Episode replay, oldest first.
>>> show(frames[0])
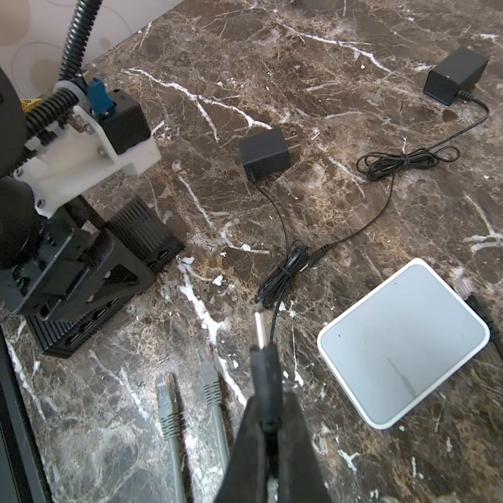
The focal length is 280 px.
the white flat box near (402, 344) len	10 cm
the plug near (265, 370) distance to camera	7 cm
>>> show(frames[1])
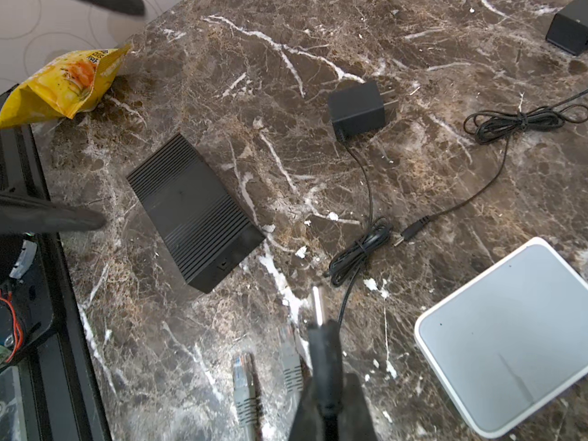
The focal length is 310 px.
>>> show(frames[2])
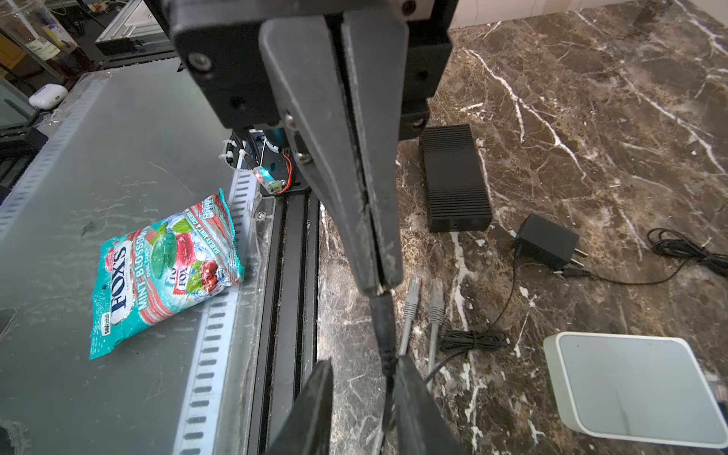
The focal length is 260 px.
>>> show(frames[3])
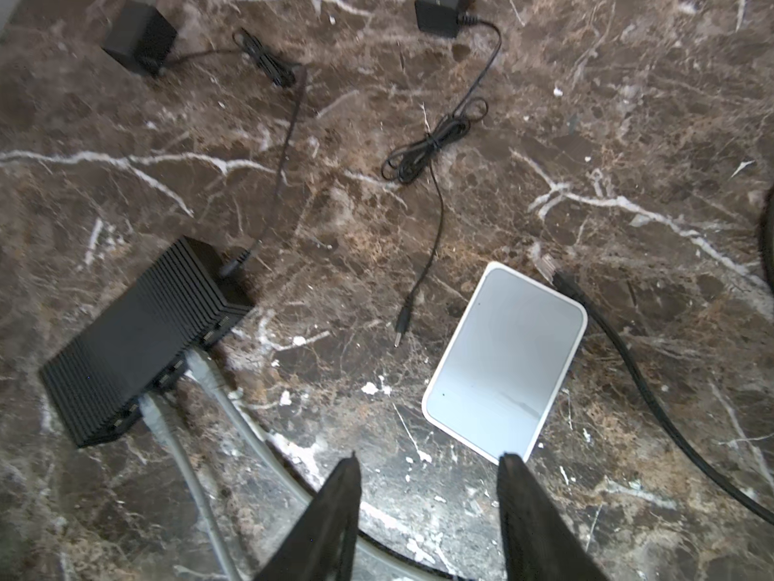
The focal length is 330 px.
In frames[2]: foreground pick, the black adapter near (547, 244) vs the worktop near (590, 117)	the black adapter
